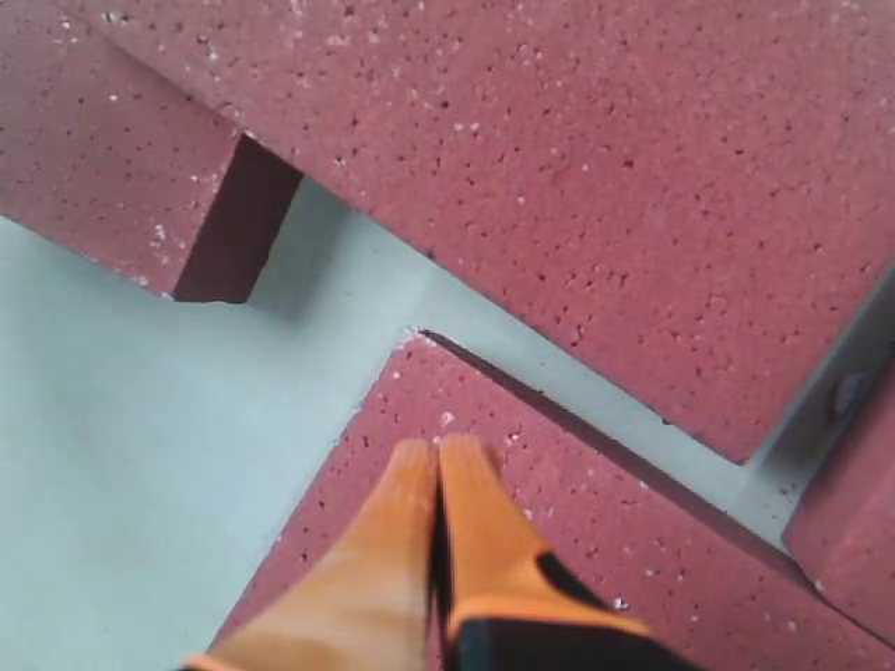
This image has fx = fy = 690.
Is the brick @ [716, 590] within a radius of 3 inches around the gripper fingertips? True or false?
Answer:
False.
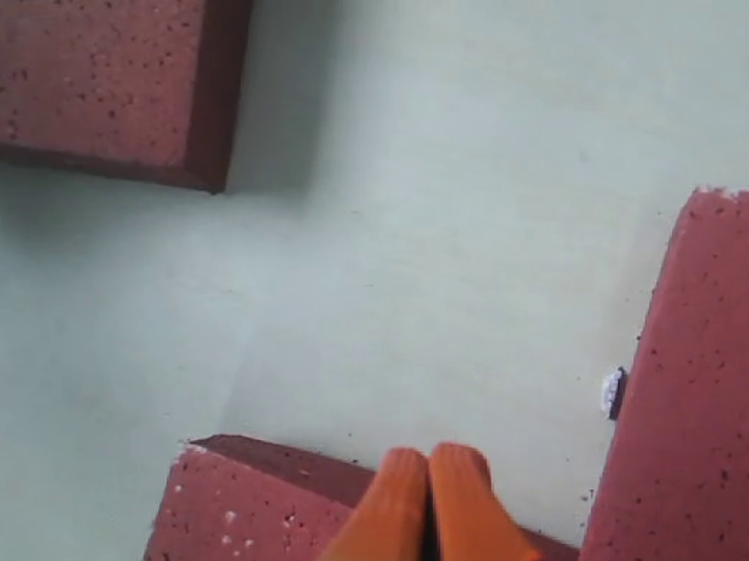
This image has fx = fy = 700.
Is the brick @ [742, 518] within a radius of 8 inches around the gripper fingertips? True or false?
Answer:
True.
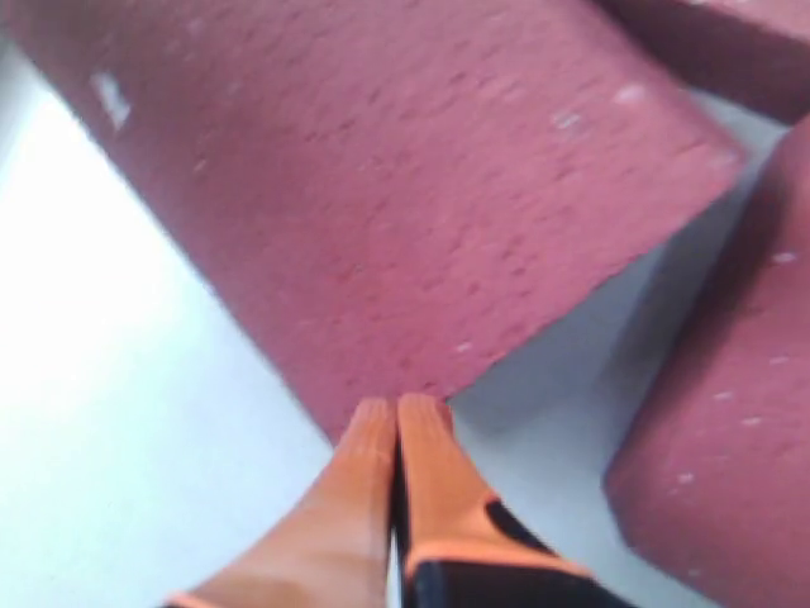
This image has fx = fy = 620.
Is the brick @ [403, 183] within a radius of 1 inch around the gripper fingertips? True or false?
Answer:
False.
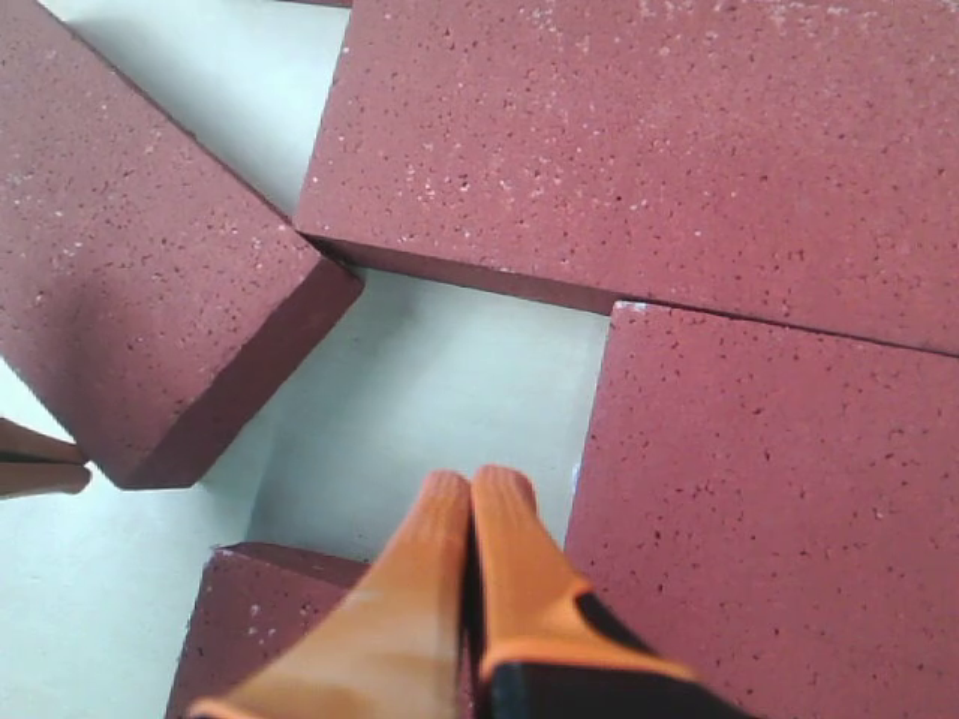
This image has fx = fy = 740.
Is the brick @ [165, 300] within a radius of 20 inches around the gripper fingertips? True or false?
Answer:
True.
